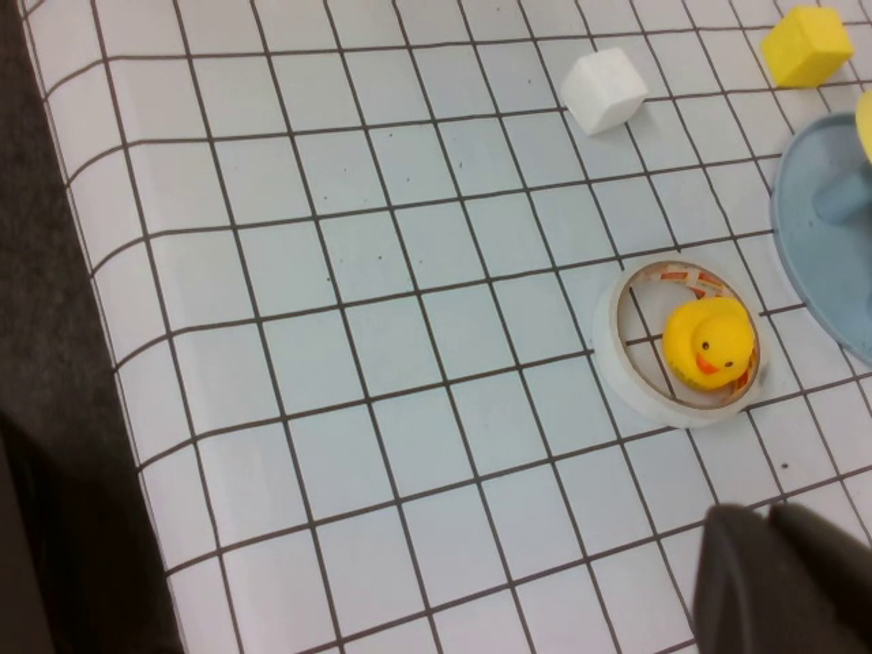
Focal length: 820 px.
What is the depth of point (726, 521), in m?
0.106
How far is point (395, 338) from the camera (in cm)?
34.8
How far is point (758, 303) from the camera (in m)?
0.415
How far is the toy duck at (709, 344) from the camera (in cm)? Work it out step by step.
Physical size: about 4.0 cm
Edges: (664, 344), (754, 344)
Size in the image = 754 - 664 = 90 px
Distance = focal length * physical size / size in the image = 820 * 4.0 / 90 = 36.4 cm
